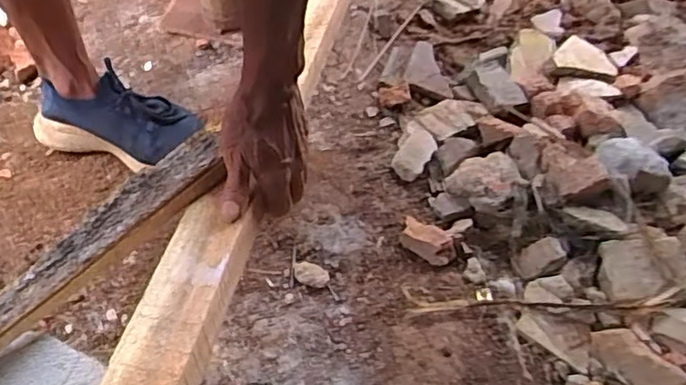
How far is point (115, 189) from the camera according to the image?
0.822 meters

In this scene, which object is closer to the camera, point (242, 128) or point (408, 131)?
point (242, 128)

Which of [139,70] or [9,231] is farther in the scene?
[139,70]

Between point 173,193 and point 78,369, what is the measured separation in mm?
171

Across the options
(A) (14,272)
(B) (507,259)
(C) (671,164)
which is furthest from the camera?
(C) (671,164)

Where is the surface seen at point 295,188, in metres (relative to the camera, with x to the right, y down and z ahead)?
(-0.047, -0.003, 0.592)

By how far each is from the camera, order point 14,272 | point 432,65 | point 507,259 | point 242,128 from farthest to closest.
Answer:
point 432,65 > point 507,259 > point 14,272 > point 242,128

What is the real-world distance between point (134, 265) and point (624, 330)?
560 mm

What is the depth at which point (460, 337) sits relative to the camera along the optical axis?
0.736 m

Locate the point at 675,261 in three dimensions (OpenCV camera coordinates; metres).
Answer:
(0.368, 0.084, 0.805)

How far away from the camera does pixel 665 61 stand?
42.78 inches

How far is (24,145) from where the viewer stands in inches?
35.17

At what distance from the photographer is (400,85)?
999 mm

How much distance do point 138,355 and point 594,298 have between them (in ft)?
1.837

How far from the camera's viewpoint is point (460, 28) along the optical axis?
3.769ft

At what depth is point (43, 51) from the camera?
2.488ft

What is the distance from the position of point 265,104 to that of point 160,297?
17.9cm

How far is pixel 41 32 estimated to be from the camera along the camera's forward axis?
721 millimetres

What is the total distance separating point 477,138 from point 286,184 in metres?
0.464

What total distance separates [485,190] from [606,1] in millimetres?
457

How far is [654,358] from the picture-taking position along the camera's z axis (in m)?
0.733

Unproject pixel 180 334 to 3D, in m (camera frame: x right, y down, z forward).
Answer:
(-0.119, 0.103, 0.441)

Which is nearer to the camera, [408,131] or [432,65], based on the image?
[408,131]
